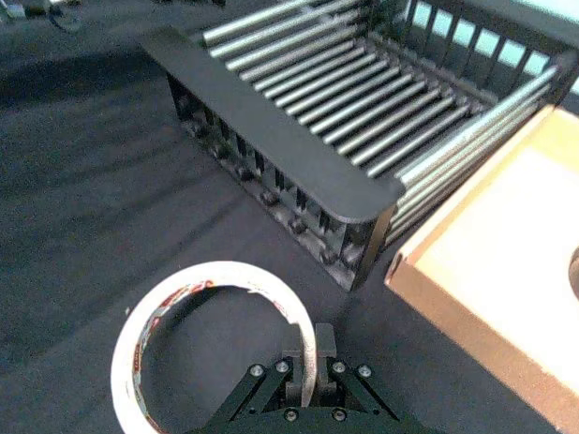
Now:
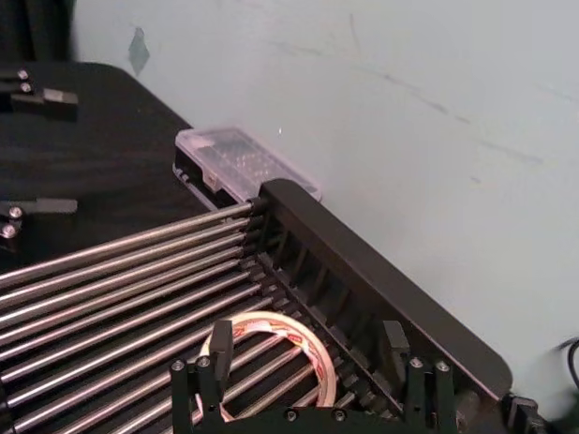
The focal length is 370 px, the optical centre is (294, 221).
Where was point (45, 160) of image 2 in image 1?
[175, 7]
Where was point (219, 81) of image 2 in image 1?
out of view
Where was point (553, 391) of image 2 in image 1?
out of view
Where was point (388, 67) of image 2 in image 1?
out of view
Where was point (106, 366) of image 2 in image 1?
[283, 107]
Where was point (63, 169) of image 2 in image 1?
[191, 10]
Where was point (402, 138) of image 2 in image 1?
out of view
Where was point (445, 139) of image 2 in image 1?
out of view
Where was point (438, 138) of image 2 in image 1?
out of view
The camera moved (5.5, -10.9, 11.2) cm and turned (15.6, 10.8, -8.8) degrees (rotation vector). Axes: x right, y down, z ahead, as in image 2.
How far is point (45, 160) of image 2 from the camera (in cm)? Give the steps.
Same point in image 1: (175, 7)
Lens distortion: small
With the camera's turn undone = (175, 7) rotated by (-15.6, -10.8, 8.8) degrees = (138, 97)
Parallax in x = 138 - 45 = 93 px
Pixels from centre = 138 - 294 = -156 px
Depth = (focal length * move right - pixels from centre * move ahead) / parallax = (370 * 5.5 - (-156) * 11.2) / 93 = (2035 - (-1747.2)) / 93 = 3782.2 / 93 = 40.7 cm
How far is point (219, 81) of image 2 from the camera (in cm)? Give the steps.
Same point in image 1: out of view, so can't triangulate
Depth: about 47.9 cm
